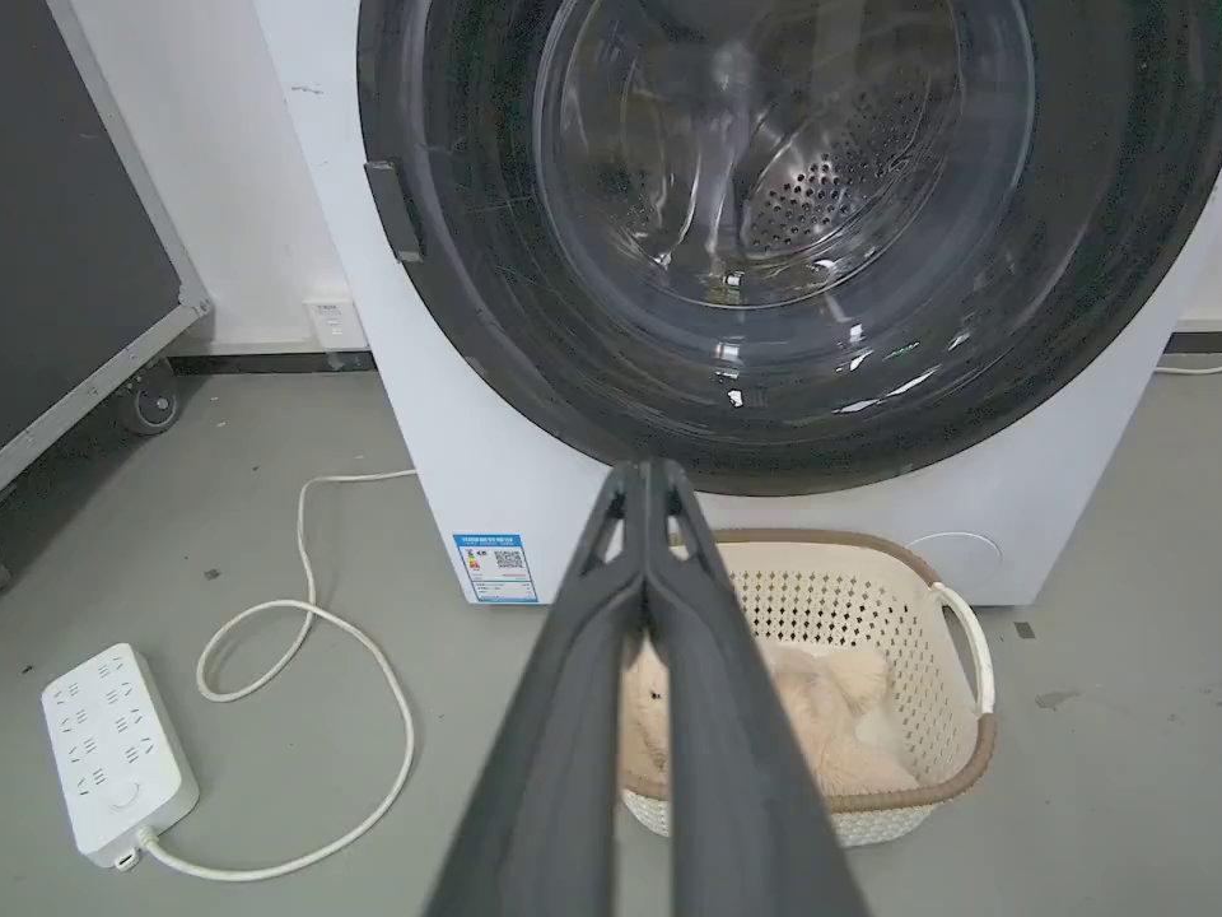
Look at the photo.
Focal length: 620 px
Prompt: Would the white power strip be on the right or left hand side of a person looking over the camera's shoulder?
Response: Left

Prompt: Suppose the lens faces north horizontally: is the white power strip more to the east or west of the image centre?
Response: West

